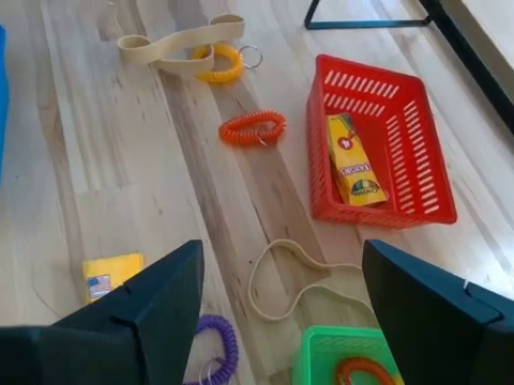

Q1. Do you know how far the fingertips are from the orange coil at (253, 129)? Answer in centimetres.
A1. 22.8

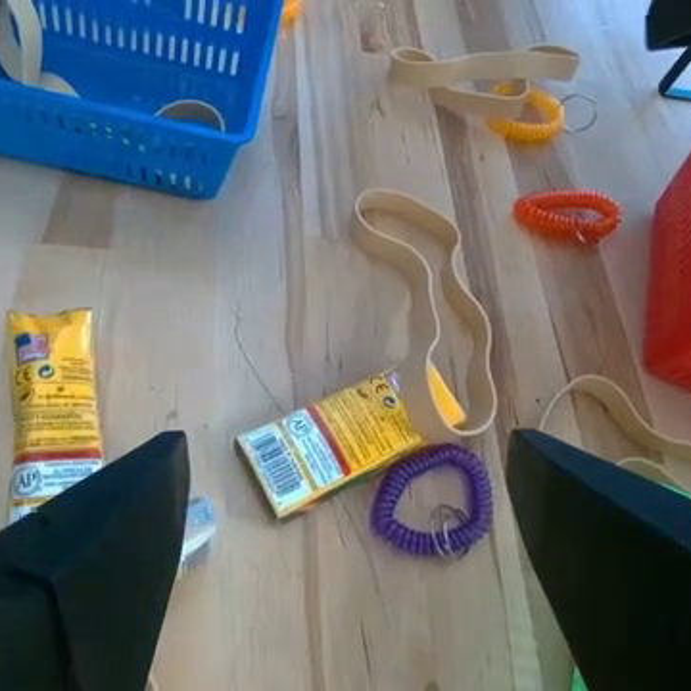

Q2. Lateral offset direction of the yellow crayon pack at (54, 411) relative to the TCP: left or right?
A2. left

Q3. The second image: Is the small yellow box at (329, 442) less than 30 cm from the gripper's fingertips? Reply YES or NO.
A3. YES

